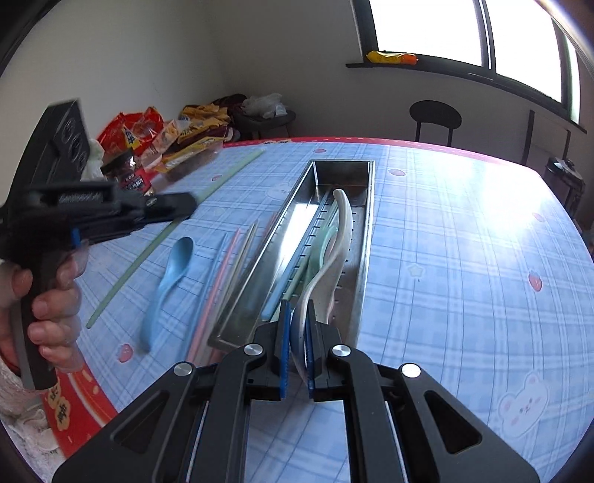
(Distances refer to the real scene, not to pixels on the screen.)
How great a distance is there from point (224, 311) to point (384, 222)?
0.201 metres

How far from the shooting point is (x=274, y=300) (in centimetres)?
20.3

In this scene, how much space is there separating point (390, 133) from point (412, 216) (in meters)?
1.014

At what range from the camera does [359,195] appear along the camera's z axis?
0.306m

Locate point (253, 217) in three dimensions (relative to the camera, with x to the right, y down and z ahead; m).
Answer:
(-0.058, -0.042, 0.314)

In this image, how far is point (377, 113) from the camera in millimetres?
982

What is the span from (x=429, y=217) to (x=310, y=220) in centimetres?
15.3

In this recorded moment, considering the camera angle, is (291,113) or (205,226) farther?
(291,113)

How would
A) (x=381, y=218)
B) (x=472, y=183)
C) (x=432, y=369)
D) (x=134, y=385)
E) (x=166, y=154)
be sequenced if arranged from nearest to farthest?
(x=432, y=369) → (x=134, y=385) → (x=381, y=218) → (x=472, y=183) → (x=166, y=154)

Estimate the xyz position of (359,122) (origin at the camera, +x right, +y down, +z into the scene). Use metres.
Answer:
(0.340, -0.664, 1.051)

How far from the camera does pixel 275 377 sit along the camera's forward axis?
0.219 ft

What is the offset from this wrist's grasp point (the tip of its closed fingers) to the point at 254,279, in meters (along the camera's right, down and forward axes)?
(-0.035, -0.009, 0.058)

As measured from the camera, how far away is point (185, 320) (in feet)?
0.673

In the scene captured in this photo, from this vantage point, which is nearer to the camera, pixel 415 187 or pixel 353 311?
pixel 353 311

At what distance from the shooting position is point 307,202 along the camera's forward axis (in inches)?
11.75

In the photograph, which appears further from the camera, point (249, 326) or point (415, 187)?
point (415, 187)

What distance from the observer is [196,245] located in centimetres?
29.3

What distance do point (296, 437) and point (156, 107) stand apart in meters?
1.236

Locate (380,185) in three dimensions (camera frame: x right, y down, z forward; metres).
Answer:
(0.127, -0.091, 0.317)

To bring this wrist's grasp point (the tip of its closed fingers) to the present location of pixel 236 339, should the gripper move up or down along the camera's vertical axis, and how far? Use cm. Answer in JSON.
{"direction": "down", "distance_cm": 3.2}

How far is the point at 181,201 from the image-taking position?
0.503 ft

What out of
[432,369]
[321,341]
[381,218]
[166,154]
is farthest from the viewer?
[166,154]

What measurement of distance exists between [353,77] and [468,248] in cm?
111.0

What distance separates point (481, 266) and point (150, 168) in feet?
2.737

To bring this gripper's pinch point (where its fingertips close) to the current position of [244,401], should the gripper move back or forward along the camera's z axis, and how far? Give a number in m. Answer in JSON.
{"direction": "back", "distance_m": 0.076}

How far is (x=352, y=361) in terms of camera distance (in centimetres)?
6.9

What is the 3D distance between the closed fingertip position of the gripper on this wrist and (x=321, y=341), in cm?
4.5
